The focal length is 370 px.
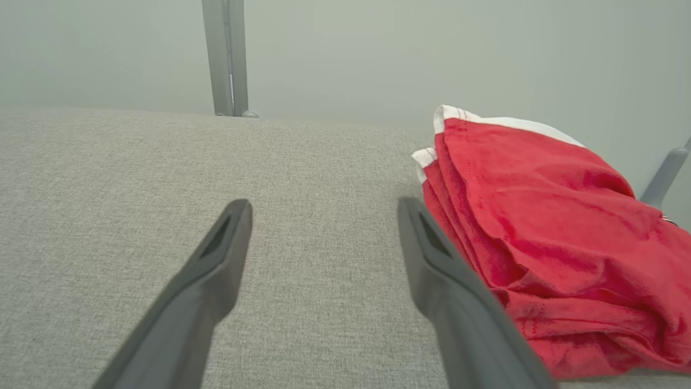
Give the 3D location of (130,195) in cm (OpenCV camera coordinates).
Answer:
(-17.3, 0.2, 28.2)

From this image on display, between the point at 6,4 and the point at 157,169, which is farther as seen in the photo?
the point at 6,4

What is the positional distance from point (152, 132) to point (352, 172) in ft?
0.741

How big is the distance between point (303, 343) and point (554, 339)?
0.421 feet

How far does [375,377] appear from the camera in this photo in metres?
0.196

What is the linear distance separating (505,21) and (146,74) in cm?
69.6

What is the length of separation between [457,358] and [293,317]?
16.0cm

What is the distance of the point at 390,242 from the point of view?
275 millimetres

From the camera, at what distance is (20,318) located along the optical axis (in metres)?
0.190

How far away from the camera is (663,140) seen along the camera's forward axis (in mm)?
802

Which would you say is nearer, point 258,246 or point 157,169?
point 258,246

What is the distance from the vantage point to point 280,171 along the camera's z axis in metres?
0.337

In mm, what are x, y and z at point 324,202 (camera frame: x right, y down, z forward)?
(-17, 7, 305)

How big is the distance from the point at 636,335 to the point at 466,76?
2.038 feet

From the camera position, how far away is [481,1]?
65.6 centimetres

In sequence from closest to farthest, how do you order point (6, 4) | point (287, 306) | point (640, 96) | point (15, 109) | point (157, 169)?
point (287, 306)
point (157, 169)
point (15, 109)
point (6, 4)
point (640, 96)

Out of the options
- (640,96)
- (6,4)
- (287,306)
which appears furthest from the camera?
(640,96)

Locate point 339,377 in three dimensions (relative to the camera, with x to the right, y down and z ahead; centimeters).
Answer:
(-0.3, 9.5, 19.4)

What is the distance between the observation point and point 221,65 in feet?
2.299

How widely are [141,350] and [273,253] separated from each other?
19.2cm

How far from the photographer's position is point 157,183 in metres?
0.299

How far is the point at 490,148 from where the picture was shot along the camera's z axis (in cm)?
26.4

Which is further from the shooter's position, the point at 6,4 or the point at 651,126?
the point at 651,126
